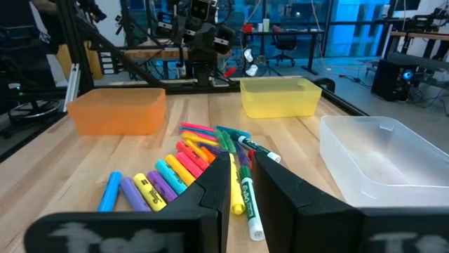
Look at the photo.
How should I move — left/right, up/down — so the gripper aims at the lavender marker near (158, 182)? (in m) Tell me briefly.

The offset is 0.104 m left and 0.137 m down.

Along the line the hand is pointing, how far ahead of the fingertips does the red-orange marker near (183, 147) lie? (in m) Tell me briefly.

Roughly 0.268 m.

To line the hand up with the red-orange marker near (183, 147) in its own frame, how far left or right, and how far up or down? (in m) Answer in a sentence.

It's 0.080 m left and 0.125 m down in the gripper's frame.

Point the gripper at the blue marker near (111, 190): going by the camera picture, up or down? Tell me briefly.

Go down to aim at the blue marker near (111, 190).

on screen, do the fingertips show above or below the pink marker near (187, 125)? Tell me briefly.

The fingertips appear below the pink marker near (187, 125) in the image.

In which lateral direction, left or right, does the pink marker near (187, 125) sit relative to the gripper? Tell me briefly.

Looks like left.

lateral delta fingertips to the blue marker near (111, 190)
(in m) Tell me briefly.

From here, 0.165 m left.

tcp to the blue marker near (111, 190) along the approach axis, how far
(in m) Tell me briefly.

0.166 m forward.

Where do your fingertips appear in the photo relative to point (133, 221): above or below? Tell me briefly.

In the photo, the fingertips are above point (133, 221).

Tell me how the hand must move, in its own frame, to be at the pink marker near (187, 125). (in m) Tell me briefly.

Go 0.089 m left, 0.124 m down and 0.379 m forward.

